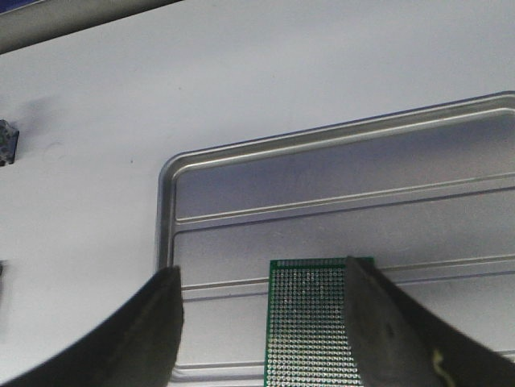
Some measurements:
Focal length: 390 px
Prompt: How far off is the circuit board at pixel (312,323) from the fingertips in each gripper direction in mm? No need to be exact.
Response: Should be 29 mm right, 74 mm down and 75 mm forward.

Prompt: my fingertips and the tray at pixel (241,173), less than 100 mm apart? Write 1 for yes and 0 for no.
Response: 0

